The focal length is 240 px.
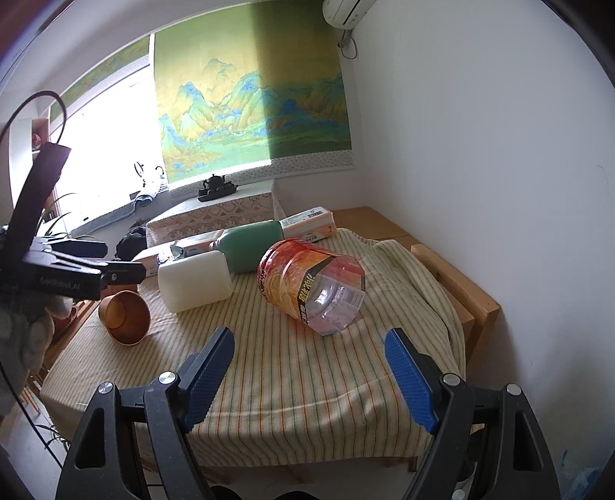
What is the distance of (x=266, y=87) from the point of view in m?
1.35

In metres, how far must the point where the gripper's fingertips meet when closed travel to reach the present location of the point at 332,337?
0.11

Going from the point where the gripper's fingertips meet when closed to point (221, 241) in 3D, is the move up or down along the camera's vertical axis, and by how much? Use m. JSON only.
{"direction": "up", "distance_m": 0.078}

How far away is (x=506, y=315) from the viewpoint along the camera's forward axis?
1.997ft

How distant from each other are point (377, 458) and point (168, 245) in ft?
1.81

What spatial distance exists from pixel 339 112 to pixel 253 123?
0.64 m

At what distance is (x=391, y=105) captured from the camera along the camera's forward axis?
106.7cm

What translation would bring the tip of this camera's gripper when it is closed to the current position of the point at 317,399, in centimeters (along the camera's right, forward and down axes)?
(0.6, 4.7, 7.4)

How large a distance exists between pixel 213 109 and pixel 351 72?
1.08 meters

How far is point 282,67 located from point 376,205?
1.29 meters

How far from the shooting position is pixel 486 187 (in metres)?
0.62

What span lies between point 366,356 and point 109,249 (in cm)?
246.0

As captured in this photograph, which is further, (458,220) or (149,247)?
(149,247)

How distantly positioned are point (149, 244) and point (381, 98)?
1.59 meters

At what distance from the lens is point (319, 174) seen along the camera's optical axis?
5.630ft

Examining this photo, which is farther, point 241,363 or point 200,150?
point 200,150

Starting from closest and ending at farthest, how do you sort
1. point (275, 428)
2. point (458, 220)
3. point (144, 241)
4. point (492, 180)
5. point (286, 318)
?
point (275, 428) → point (286, 318) → point (492, 180) → point (458, 220) → point (144, 241)

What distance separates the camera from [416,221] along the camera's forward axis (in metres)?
1.18

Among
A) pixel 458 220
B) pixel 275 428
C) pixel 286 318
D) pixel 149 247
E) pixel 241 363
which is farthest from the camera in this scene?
pixel 149 247

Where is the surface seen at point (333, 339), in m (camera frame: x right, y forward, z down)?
(0.024, 0.228, 0.072)

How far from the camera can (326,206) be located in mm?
1842

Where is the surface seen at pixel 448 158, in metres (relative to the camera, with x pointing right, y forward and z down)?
(0.578, 0.779, -0.446)

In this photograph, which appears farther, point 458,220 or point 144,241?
point 144,241

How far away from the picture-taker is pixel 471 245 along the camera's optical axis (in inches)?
30.56

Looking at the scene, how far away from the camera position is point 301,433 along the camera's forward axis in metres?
0.15

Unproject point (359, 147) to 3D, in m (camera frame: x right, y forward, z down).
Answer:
(0.395, 1.645, -0.925)

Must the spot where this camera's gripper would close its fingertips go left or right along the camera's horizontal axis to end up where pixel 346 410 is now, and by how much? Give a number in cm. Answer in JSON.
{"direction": "right", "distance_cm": 2.8}
